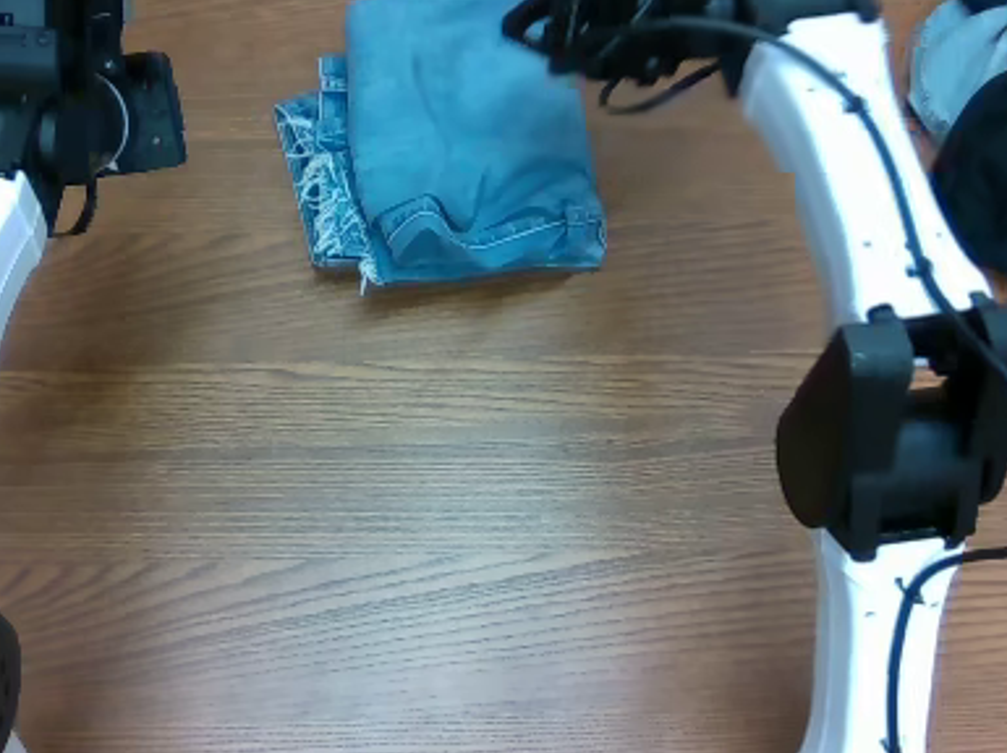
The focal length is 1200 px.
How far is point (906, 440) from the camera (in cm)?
57.3
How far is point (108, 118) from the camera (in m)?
0.65
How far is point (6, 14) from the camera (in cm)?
57.1
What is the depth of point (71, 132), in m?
0.56
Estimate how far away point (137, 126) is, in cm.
69.9
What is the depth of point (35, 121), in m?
0.53
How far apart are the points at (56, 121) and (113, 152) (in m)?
0.14
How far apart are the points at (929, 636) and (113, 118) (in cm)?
51.6
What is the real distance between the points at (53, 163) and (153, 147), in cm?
16.5
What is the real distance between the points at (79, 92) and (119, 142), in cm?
5.4
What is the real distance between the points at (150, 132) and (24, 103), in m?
0.18
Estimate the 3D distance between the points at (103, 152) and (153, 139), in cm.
5.3
